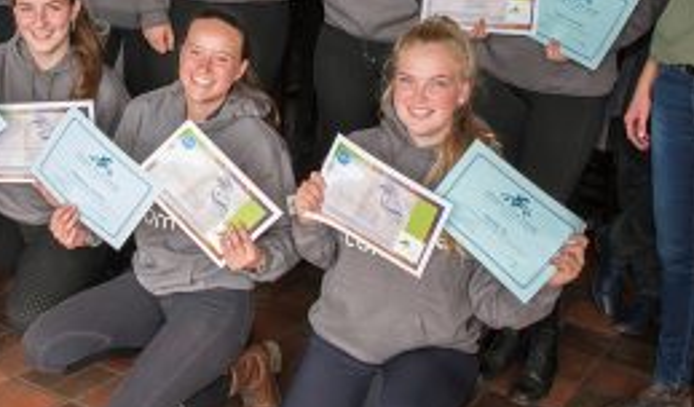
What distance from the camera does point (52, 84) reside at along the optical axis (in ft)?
10.4

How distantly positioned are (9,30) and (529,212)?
2081 mm

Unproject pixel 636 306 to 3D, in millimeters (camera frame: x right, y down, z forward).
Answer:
(898, 315, 3677)

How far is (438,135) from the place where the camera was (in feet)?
8.76

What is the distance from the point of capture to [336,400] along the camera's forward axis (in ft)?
8.76

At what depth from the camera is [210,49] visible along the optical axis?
276cm

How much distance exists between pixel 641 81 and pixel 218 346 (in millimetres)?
1262

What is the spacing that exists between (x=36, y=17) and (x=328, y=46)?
85 cm

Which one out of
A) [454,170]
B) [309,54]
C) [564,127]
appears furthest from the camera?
[309,54]

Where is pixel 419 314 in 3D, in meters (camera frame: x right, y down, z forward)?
(0.17, 0.26, 2.74)

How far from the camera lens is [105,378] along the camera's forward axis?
3107 mm

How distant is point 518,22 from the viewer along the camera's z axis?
9.62 feet

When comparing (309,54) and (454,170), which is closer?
(454,170)

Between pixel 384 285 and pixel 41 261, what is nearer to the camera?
pixel 384 285

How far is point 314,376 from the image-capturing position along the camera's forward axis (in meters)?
2.72

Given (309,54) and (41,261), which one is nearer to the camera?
(41,261)

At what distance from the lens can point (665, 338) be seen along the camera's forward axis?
3073mm

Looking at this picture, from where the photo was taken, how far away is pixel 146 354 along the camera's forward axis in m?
2.82

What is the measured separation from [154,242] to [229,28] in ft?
2.08

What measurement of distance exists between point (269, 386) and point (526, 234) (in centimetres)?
86

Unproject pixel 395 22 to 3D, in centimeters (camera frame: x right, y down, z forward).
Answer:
(13, -51, 312)

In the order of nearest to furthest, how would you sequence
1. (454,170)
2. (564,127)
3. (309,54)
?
(454,170), (564,127), (309,54)

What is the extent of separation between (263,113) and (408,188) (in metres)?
0.55
